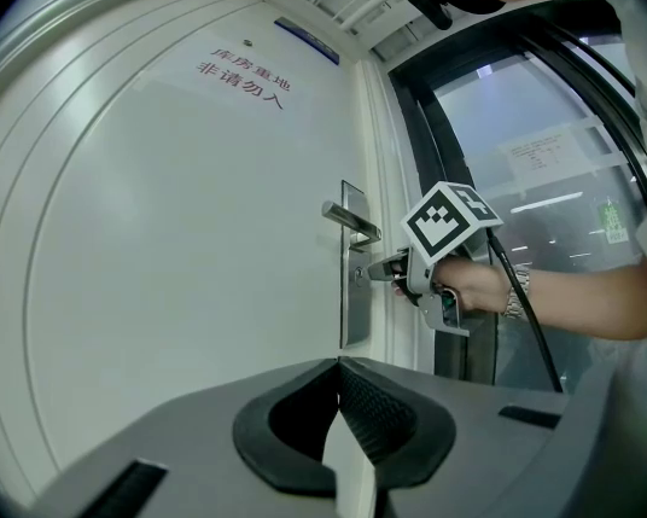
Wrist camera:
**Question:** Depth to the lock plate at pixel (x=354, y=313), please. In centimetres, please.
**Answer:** 30.9 centimetres

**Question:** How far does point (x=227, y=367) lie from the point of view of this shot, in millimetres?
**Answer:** 181 millimetres

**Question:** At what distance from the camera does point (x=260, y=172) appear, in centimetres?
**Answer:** 25.7 centimetres

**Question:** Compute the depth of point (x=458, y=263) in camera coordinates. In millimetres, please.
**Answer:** 170 millimetres

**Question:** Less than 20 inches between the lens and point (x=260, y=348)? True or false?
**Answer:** True

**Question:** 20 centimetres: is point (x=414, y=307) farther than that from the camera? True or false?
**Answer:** True

